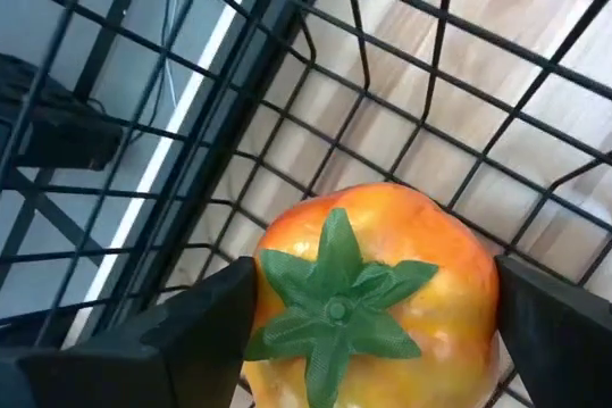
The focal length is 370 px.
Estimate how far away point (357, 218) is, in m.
0.096
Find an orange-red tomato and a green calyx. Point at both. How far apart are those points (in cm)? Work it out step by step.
Orange-red tomato: pixel (404, 229), depth: about 9.6 cm
Green calyx: pixel (340, 290), depth: about 8.9 cm
Difference in the image plane: about 2.2 cm
Depth difference = 9.6 - 8.9 = 0.7 cm
Total distance = sqrt(difference in the image plane^2 + depth difference^2) = sqrt(2.2^2 + 0.7^2) = 2.3 cm
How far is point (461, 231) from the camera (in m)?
0.102
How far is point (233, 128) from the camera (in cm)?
16.7
